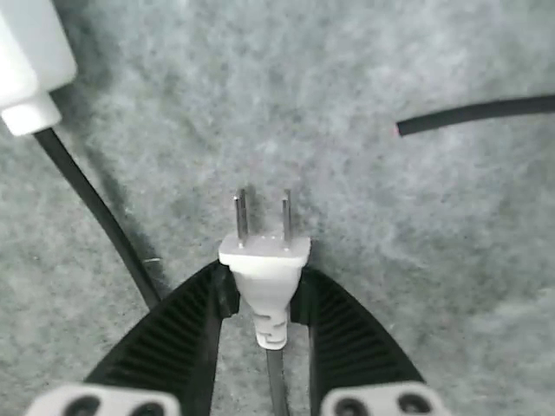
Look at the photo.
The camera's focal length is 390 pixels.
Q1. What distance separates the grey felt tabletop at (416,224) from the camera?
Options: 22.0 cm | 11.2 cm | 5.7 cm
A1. 11.2 cm

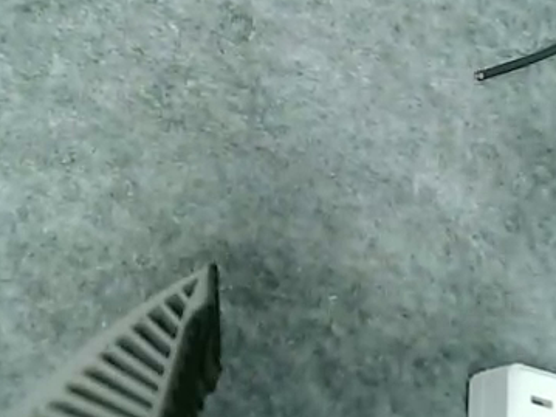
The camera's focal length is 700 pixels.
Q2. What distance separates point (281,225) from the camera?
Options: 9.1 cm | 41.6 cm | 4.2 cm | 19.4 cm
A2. 19.4 cm

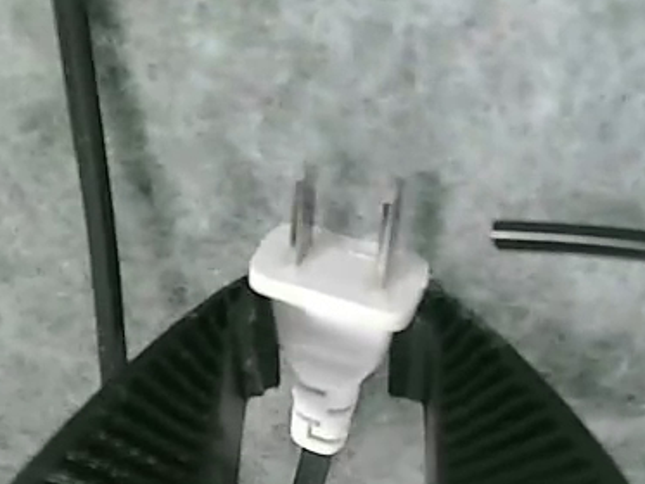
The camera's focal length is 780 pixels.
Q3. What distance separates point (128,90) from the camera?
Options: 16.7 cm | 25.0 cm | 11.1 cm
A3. 11.1 cm

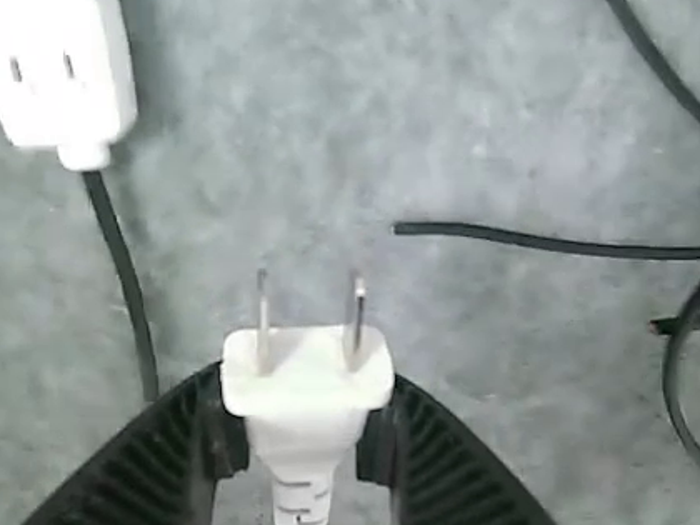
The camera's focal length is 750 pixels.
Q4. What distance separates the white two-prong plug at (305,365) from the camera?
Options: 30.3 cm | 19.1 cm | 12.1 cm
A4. 12.1 cm

